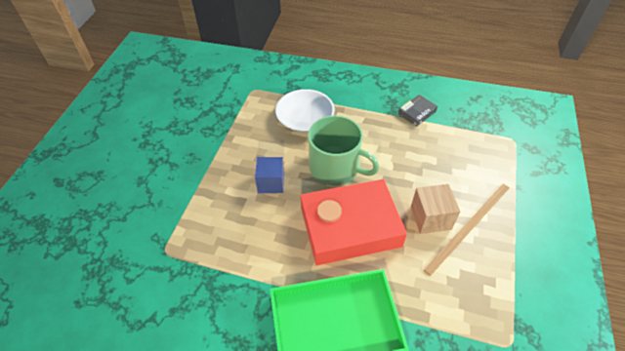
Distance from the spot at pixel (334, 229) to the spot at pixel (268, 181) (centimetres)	13.5
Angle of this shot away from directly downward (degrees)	38
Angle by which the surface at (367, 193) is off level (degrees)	0
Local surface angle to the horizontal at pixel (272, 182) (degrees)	89
